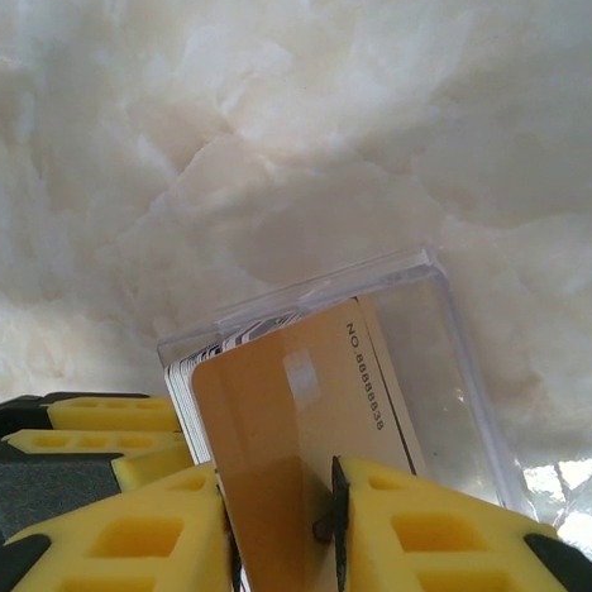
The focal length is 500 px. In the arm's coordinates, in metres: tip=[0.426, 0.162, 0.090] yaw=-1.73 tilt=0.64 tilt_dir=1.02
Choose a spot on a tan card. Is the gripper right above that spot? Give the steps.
Tan card: pixel (295, 399)
Where the gripper would land: (360, 420)
Offset right in the picture ≈ -0.001 m
Offset up in the picture ≈ 0.016 m
Picture right, in the arm's axes = (cos(yaw), sin(yaw)) = (cos(-1.73), sin(-1.73)) = (-0.159, -0.987)
Picture up, in the arm's axes = (-sin(yaw), cos(yaw)) = (0.987, -0.159)
Move = offset right × picture right + offset up × picture up = -0.001 × (-0.159, -0.987) + 0.016 × (0.987, -0.159) = (0.016, -0.002) m
Goal = tip + move = (0.426, 0.162) + (0.016, -0.002) = (0.442, 0.160) m
Distance to move = √(0.016² + (-0.002)²) = 0.016 m
Lined up (within 0.02 m)? 0.016 < 0.02, so yes
